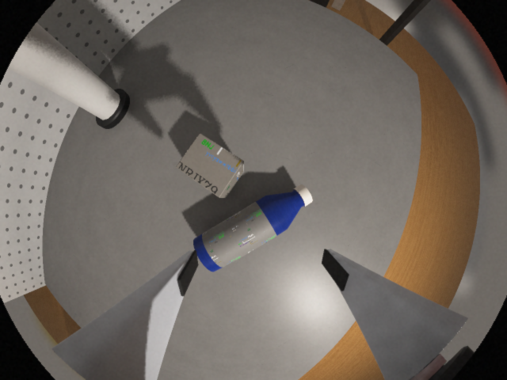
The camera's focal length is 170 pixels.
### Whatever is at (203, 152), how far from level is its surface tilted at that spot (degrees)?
0°

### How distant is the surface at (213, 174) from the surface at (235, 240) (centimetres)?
8.3 centimeters

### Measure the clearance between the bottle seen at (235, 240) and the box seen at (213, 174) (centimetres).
2.7 centimeters

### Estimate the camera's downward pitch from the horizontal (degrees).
86°

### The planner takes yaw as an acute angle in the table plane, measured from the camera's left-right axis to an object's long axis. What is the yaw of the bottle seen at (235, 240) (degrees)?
31°

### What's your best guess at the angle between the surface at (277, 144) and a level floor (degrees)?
0°

